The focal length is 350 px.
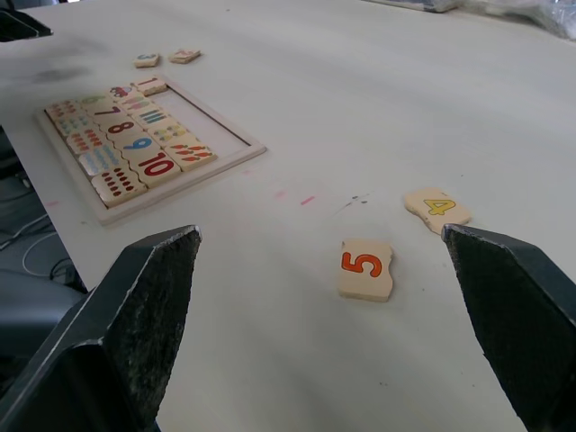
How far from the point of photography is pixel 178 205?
0.743ft

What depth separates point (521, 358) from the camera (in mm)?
69

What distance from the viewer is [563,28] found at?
42.1cm

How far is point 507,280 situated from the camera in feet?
0.240

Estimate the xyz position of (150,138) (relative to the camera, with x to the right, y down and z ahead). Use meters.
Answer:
(-0.110, -0.060, 0.280)

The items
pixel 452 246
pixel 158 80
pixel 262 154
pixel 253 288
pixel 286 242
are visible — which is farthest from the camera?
pixel 158 80

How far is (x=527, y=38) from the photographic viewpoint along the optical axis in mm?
434

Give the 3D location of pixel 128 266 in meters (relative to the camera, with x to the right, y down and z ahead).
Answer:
(-0.031, 0.011, 0.069)

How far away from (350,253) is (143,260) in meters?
0.134

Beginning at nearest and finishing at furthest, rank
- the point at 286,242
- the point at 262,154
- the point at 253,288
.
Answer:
the point at 253,288 → the point at 286,242 → the point at 262,154

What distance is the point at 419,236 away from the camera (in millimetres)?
199

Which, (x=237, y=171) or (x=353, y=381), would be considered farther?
(x=237, y=171)

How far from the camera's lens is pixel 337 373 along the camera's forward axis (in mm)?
145

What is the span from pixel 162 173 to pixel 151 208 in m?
0.032

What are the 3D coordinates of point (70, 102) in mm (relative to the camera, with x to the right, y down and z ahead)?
(-210, -107, 335)

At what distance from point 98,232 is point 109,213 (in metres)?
0.014

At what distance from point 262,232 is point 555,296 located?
15.8 centimetres

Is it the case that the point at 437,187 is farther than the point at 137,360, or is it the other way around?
the point at 437,187

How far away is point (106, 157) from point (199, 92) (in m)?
0.125

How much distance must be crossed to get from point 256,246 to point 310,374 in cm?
7.8

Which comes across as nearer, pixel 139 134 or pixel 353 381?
pixel 353 381

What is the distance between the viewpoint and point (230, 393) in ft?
0.460

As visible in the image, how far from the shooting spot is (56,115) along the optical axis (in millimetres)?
315
